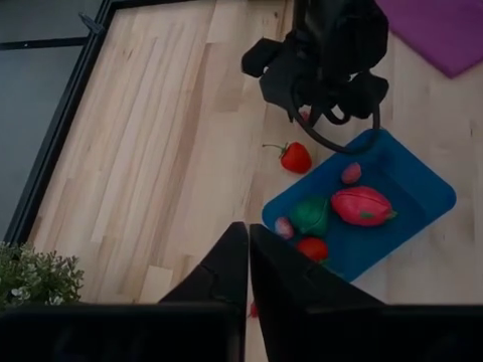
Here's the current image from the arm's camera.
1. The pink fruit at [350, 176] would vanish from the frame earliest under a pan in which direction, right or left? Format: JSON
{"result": "left"}
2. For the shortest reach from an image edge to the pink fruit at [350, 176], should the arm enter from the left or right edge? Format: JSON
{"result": "right"}
